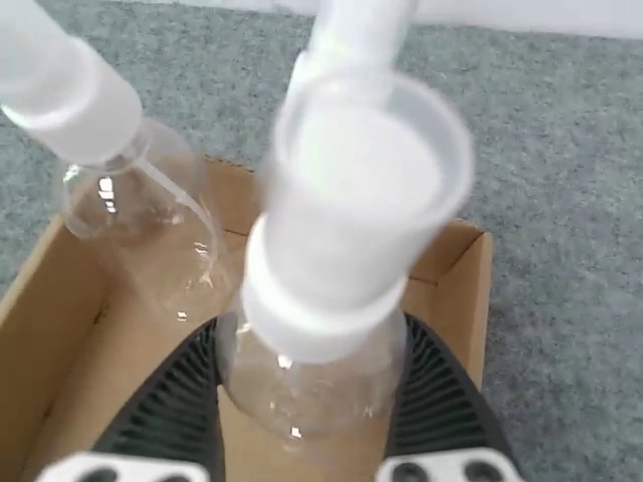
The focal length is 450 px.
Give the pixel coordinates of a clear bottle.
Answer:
(337, 261)

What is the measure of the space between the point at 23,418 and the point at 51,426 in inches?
0.91

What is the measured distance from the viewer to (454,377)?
0.101 m

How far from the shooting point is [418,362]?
10.9 cm

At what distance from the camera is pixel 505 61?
37.7 cm

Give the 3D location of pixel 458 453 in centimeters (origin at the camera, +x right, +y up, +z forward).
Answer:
(2.2, -3.7, 7.9)

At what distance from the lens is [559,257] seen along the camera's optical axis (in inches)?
11.92

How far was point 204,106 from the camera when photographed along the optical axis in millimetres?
348

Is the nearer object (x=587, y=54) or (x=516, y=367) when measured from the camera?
(x=516, y=367)

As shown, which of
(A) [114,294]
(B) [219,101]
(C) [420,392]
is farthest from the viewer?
(B) [219,101]

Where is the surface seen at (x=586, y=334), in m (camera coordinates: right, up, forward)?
(0.156, -0.057, 0.277)

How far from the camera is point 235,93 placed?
1.168 feet

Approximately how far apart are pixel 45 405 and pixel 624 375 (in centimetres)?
31.5

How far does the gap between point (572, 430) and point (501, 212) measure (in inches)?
5.59

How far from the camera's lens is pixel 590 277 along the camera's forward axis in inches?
11.70

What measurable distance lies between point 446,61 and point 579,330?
230 millimetres

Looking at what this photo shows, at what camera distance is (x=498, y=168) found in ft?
1.098

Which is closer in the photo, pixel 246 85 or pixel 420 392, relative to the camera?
pixel 420 392
